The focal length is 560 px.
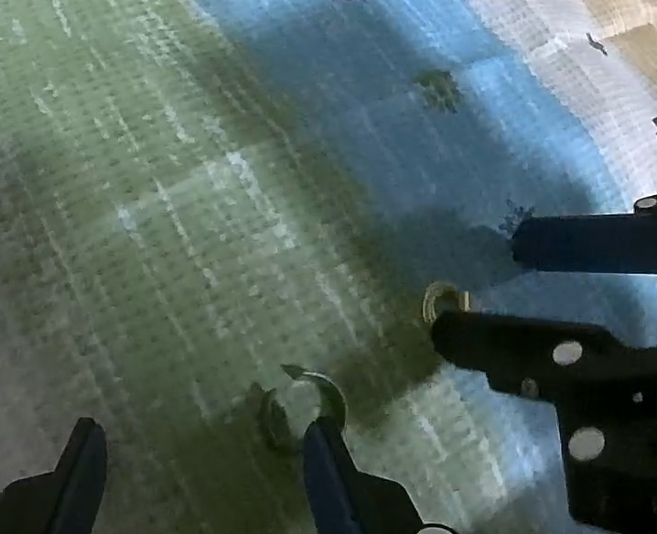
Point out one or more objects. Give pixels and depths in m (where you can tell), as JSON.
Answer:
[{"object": "striped cloth", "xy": [29, 133], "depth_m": 0.141}, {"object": "gold ring", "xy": [446, 299]}, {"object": "silver open ring", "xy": [299, 409]}]

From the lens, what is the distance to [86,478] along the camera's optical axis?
0.094 m

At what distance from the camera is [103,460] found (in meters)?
0.109

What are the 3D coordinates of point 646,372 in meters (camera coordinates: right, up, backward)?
(0.063, -0.019, -0.096)

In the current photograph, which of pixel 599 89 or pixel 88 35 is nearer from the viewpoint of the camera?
pixel 88 35

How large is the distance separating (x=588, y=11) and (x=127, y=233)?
0.913ft

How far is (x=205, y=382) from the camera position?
131 mm

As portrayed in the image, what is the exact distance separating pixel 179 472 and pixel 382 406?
0.055 metres

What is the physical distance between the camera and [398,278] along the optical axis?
0.161m

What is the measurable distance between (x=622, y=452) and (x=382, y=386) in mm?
73

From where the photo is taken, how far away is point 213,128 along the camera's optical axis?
0.527 feet

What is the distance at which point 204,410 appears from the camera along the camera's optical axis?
12.9 centimetres

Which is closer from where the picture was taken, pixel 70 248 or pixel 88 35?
pixel 70 248

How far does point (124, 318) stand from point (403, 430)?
7.8cm

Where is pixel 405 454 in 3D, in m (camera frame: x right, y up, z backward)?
(0.022, -0.048, -0.142)

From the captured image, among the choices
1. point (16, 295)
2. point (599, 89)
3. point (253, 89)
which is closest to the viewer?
point (16, 295)

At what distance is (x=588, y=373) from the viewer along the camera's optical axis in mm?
105

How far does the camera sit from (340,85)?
7.20 inches
